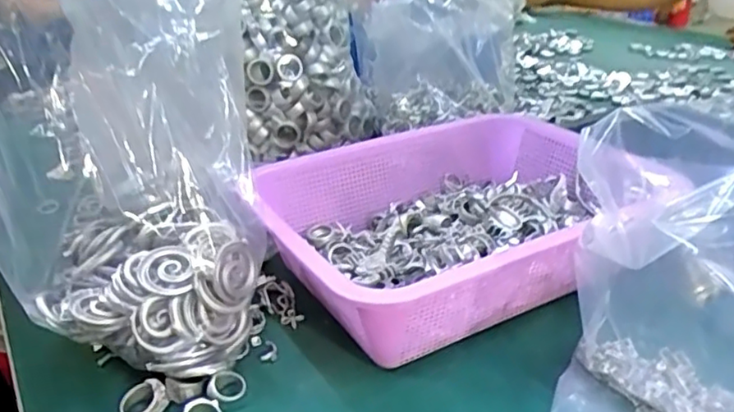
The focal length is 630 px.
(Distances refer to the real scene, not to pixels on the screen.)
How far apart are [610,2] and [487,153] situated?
1.039 metres

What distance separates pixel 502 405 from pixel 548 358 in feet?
0.189

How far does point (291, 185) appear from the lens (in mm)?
521

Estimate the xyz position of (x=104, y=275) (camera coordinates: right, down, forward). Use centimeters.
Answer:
(-17.4, 4.6, 41.9)

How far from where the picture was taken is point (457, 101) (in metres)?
0.661

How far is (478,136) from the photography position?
607 millimetres

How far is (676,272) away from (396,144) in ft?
0.859

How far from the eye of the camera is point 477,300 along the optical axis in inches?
16.70

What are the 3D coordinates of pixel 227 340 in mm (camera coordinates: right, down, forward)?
(-90, 86, 405)

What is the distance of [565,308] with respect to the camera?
0.474m

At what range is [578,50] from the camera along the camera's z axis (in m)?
1.107

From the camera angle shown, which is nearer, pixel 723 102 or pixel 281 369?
pixel 281 369

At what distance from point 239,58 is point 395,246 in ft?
0.781

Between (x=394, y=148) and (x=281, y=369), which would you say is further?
(x=394, y=148)

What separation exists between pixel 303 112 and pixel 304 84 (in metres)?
0.028

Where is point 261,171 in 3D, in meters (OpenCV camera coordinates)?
(-0.085, -0.028, 0.507)

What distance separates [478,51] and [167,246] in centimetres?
39.7

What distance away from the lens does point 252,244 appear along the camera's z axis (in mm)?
444

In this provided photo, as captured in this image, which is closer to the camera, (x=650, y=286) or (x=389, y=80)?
(x=650, y=286)

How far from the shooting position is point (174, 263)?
0.401 m

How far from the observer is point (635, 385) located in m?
0.375

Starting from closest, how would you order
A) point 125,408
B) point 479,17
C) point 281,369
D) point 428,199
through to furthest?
1. point 125,408
2. point 281,369
3. point 428,199
4. point 479,17

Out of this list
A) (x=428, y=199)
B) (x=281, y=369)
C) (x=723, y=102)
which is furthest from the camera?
(x=723, y=102)
